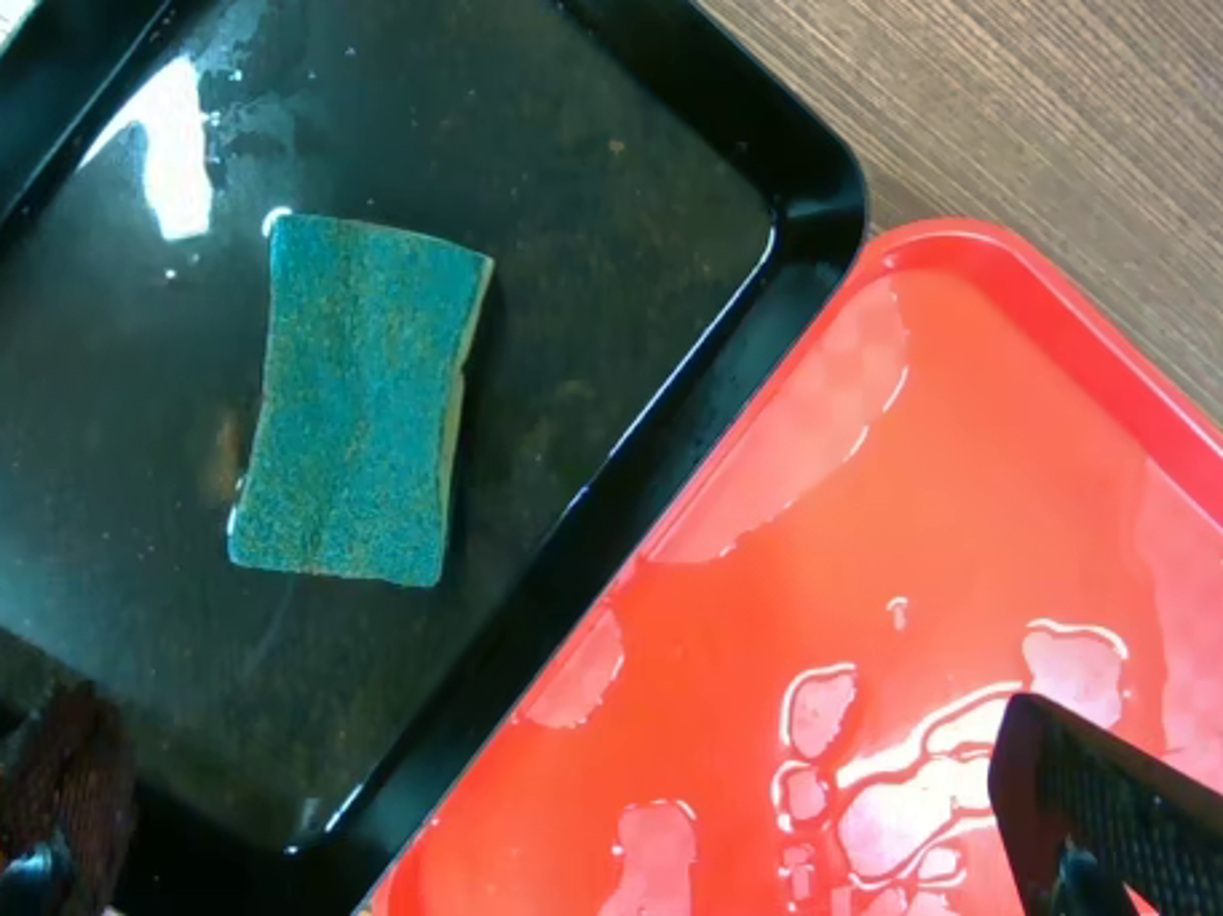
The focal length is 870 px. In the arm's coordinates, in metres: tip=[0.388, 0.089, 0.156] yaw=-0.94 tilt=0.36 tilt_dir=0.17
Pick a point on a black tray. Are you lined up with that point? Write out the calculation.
Black tray: at (306, 716)
Spot straight below the gripper: (464, 476)
Error right in the picture ≈ -0.047 m
Error up in the picture ≈ -0.072 m
Picture right, in the arm's axes = (cos(yaw), sin(yaw)) = (cos(-0.94), sin(-0.94)) = (0.590, -0.808)
Picture up, in the arm's axes = (-sin(yaw), cos(yaw)) = (0.808, 0.590)
Move = error right · picture right + error up · picture up = -0.047 · (0.590, -0.808) + (-0.072) · (0.808, 0.590) = (-0.086, -0.005) m
Target = tip + move = (0.388, 0.089) + (-0.086, -0.005) = (0.302, 0.084) m
Distance to move = √((-0.086)² + (-0.005)²) = 0.086 m
Lined up (within 0.02 m)? 0.086 ≥ 0.02, so no
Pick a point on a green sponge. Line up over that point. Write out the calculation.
Green sponge: at (359, 392)
Spot straight below the gripper: (464, 476)
Error right in the picture ≈ -0.028 m
Error up in the picture ≈ 0.026 m
Picture right, in the arm's axes = (cos(yaw), sin(yaw)) = (cos(-0.94), sin(-0.94)) = (0.590, -0.808)
Picture up, in the arm's axes = (-sin(yaw), cos(yaw)) = (0.808, 0.590)
Move = error right · picture right + error up · picture up = -0.028 · (0.590, -0.808) + 0.026 · (0.808, 0.590) = (0.004, 0.038) m
Target = tip + move = (0.388, 0.089) + (0.004, 0.038) = (0.392, 0.127) m
Distance to move = √(0.004² + 0.038²) = 0.038 m
Lined up already (within 0.02 m)? 0.038 ≥ 0.02, so no
